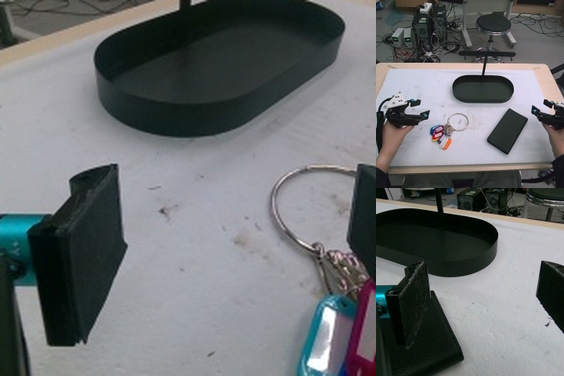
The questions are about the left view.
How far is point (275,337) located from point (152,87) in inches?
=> 9.6 inches
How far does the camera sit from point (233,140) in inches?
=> 11.4 inches
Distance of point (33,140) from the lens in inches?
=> 11.2 inches
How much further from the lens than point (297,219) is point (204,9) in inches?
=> 7.5 inches
